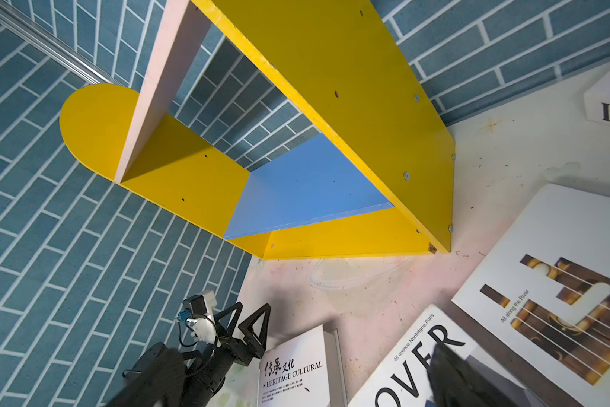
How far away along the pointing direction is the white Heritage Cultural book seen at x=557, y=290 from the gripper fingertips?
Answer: Approx. 5.1 inches.
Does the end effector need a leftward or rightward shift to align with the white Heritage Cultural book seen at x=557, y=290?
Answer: Right.
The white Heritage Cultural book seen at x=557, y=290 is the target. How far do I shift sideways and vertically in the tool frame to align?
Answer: 10.2 inches right; 3.5 inches down.
